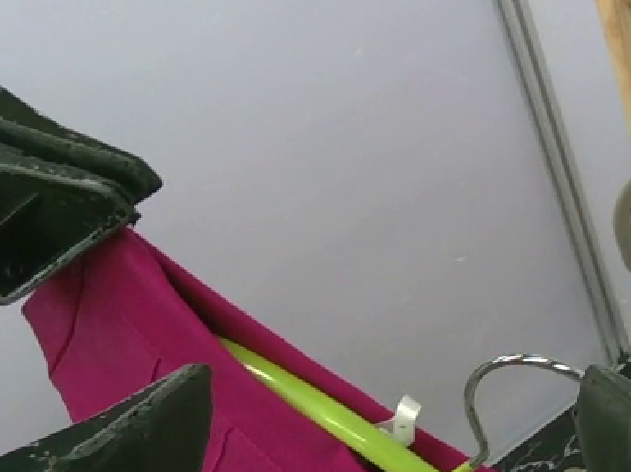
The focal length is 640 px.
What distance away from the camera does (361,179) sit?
0.828 m

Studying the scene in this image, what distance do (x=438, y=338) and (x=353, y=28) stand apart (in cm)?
42.3

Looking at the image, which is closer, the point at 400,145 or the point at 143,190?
the point at 143,190

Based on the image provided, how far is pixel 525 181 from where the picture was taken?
0.898m

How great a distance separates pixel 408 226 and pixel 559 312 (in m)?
0.294

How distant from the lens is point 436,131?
0.849m

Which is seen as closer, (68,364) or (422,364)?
(68,364)

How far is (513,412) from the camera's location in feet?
3.084

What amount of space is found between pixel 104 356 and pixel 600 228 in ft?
2.631

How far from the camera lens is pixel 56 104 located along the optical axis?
2.359ft

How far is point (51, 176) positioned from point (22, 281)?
5.2 centimetres

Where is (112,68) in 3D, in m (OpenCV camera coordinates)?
(-0.213, -0.177, 0.730)

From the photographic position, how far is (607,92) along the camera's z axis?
2.519 ft

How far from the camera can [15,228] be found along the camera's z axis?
0.244m

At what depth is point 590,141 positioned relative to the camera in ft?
2.742

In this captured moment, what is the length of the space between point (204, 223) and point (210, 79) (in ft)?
0.535

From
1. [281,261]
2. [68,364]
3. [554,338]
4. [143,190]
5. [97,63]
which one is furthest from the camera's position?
[554,338]

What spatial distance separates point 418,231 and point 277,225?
193mm

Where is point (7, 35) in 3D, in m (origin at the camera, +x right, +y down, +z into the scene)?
(-0.304, -0.198, 0.699)

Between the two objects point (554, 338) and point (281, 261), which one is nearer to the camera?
point (281, 261)

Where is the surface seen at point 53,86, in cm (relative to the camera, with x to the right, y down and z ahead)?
(-26.8, -15.3, 71.6)

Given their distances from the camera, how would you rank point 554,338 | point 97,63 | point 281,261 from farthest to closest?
point 554,338 → point 281,261 → point 97,63

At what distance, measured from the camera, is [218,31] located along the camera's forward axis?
75.7 centimetres
